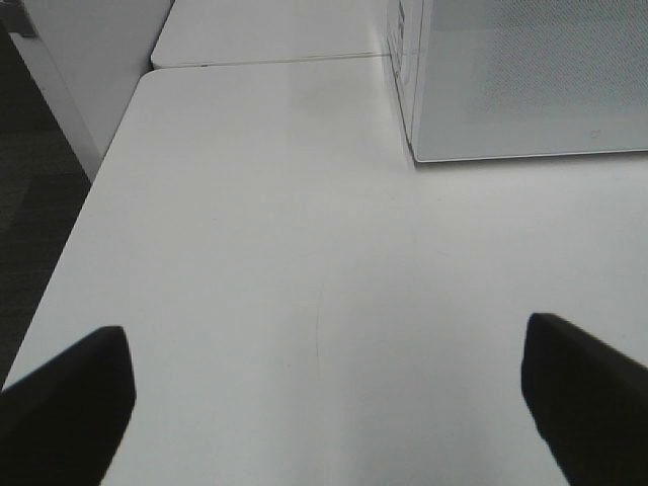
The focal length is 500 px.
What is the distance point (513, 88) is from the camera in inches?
18.90

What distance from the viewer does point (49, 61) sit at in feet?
1.700

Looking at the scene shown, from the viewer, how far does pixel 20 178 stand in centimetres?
178.9

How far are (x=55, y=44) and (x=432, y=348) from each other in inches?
18.88

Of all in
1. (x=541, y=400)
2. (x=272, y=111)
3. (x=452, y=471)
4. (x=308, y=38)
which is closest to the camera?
(x=541, y=400)

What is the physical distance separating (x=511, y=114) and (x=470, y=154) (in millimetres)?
59

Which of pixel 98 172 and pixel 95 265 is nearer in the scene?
pixel 95 265

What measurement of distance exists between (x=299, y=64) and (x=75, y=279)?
42.7cm

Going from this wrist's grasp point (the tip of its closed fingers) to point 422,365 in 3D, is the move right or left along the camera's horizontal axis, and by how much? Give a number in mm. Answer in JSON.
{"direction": "right", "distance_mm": 79}

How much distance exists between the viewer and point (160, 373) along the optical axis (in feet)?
1.319

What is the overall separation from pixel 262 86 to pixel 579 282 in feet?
1.520

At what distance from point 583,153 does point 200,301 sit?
1.401 feet

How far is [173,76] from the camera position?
722 mm

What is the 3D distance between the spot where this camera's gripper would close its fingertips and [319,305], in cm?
32.0

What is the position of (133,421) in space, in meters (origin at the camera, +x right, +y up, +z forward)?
(-0.141, -0.150, 0.376)

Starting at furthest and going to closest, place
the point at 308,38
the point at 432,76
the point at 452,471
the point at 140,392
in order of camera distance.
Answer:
the point at 308,38, the point at 432,76, the point at 140,392, the point at 452,471

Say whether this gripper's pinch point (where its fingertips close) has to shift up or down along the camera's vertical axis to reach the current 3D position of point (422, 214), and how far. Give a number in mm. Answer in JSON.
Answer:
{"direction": "up", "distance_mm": 39}

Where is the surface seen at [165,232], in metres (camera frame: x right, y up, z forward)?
(-0.160, -0.012, 0.511)

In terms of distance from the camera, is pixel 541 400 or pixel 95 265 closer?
pixel 541 400

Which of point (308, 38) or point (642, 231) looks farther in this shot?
point (308, 38)

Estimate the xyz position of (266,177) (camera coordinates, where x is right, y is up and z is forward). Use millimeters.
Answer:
(-62, 49, 560)

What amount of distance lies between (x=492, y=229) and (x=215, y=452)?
31.5 cm

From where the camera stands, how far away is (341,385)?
0.386m

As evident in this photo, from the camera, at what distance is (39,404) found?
0.085m

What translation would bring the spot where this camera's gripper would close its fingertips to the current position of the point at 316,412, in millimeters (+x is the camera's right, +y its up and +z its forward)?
(-4, -110, 251)

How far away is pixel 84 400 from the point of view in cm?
9.9

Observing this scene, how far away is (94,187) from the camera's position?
0.565 meters
